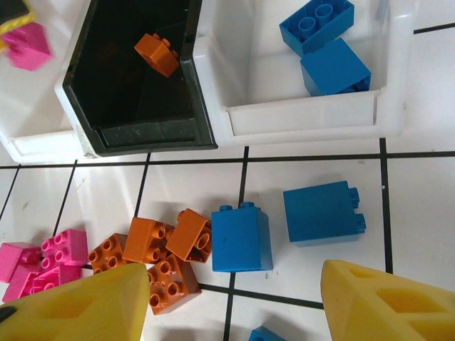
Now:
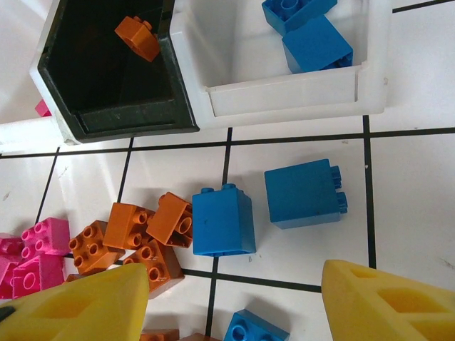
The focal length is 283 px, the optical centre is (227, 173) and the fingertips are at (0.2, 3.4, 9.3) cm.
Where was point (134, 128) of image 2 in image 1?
[153, 144]
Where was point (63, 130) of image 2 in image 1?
[84, 144]
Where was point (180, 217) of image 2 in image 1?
[199, 233]
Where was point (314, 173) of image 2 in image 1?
[333, 194]
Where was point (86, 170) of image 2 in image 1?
[104, 183]
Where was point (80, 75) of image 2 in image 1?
[102, 91]
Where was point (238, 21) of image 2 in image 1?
[255, 40]
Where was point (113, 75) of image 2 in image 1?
[131, 90]
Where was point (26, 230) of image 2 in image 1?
[46, 241]
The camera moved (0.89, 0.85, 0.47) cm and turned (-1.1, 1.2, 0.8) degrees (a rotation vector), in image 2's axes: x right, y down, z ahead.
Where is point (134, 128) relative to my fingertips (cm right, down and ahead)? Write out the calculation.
In image 1: (153, 144)
Lens distortion: small, but the point shifts too little to triangulate reliably
Depth ~ 22.2 cm
Right of the camera = (x - centre x) * depth / focal length = (134 - 227) * 22.2 / 283 = -7.3 cm
Down from the camera = (y - centre y) * depth / focal length = (128 - 173) * 22.2 / 283 = -3.5 cm
Offset = (right, down, depth) - fingertips = (-7.3, -3.5, 22.2) - (0.2, 3.4, 9.3) = (-7.5, -6.9, 12.9) cm
Between the fingers? no
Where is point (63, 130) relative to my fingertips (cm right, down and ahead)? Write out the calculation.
In image 1: (84, 144)
Lens distortion: small
With the camera's turn undone = (84, 144) rotated by (1.1, -1.2, -0.8) degrees = (76, 140)
Shift in x = 76 - 63 = 13 px
Pixels from centre = 76 - 227 = -151 px
Depth = (focal length * move right - pixels from centre * move ahead) / shift = (283 * 0.89 - (-151) * 0.47) / 13 = (251.87 - (-70.97)) / 13 = 322.84 / 13 = 24.8 cm
Right of the camera = (x - centre x) * depth / focal length = (63 - 227) * 24.8 / 283 = -14.4 cm
Down from the camera = (y - centre y) * depth / focal length = (130 - 173) * 24.8 / 283 = -3.8 cm
Offset = (right, down, depth) - fingertips = (-14.4, -3.8, 24.8) - (0.2, 3.4, 9.3) = (-14.6, -7.2, 15.5) cm
Between the fingers? no
